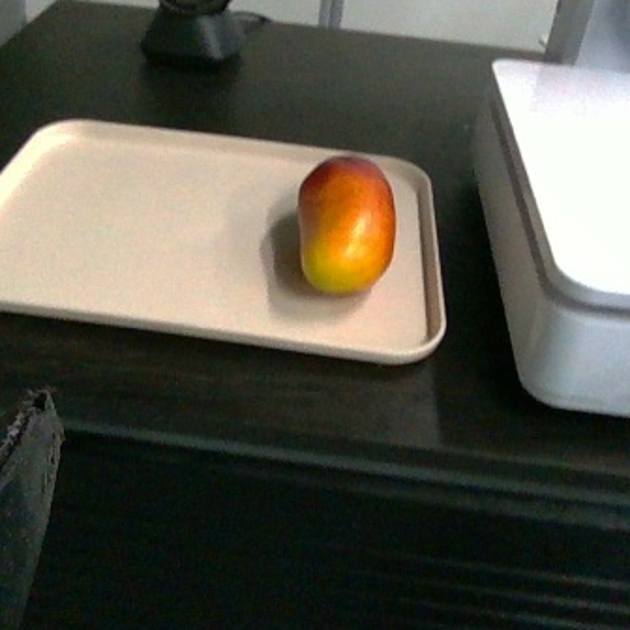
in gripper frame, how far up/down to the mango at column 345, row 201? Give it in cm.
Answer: down by 14.2 cm
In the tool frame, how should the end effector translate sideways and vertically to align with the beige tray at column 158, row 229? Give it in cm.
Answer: left by 9.4 cm, down by 18.4 cm
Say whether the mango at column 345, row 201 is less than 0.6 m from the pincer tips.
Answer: yep
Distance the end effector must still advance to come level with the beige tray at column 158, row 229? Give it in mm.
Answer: 356 mm
